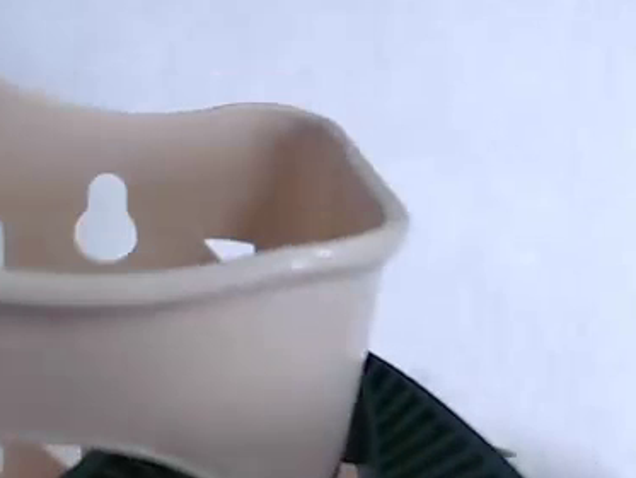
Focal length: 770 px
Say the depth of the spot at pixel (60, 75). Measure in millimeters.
366 millimeters
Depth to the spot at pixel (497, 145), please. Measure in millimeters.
355 millimeters
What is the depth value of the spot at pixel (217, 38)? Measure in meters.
0.366 meters
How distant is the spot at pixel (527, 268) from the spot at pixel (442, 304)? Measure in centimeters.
4.1 centimeters
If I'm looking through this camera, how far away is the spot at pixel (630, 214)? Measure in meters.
0.349 meters
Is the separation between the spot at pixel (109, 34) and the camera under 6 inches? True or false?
False
